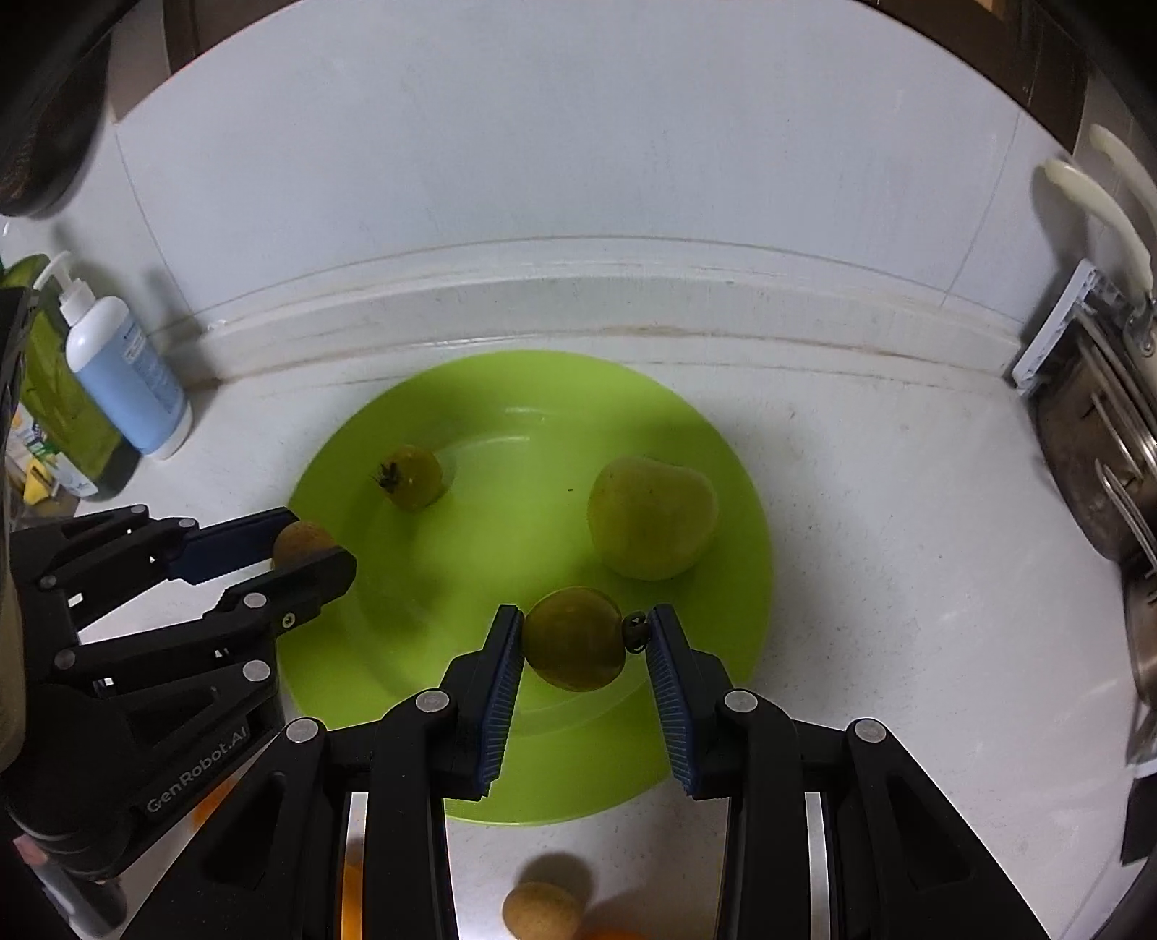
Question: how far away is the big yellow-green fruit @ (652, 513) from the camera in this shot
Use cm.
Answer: approx. 15.2 centimetres

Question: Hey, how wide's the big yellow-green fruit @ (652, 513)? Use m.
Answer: approx. 0.047 metres

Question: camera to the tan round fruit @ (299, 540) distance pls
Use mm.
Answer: approx. 140 millimetres

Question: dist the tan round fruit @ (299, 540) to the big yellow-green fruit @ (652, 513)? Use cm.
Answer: approx. 13.0 centimetres

